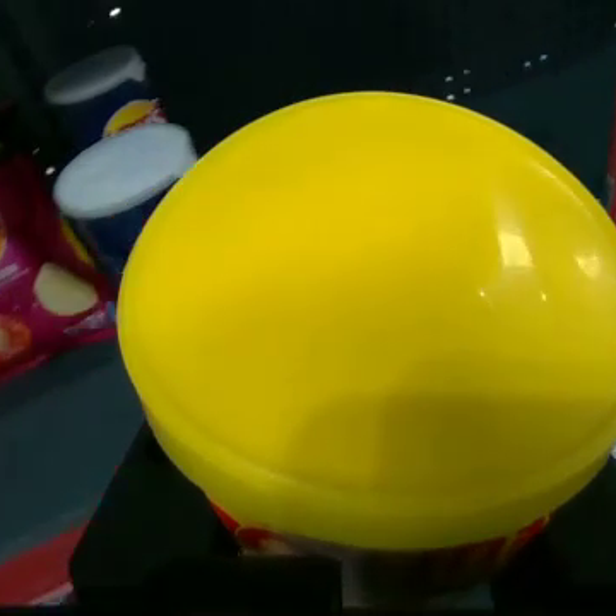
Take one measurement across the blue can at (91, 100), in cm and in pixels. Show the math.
True span ≈ 6.5 cm
Edge pixels: (58, 113), (147, 80)
Span in pixels = √((147 - 58)² + (113 - 80)²) = 95 px
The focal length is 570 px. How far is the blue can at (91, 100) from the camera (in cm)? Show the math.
Distance = focal length × true span / span in pixels = 570 × 6.5 / 95 = 39.0 cm
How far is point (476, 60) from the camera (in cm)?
60.5
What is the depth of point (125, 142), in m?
0.29
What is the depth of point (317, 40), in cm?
54.5
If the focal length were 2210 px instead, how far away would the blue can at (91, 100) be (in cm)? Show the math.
Distance = focal length × true span / span in pixels = 2210 × 6.5 / 95 = 151.2 cm
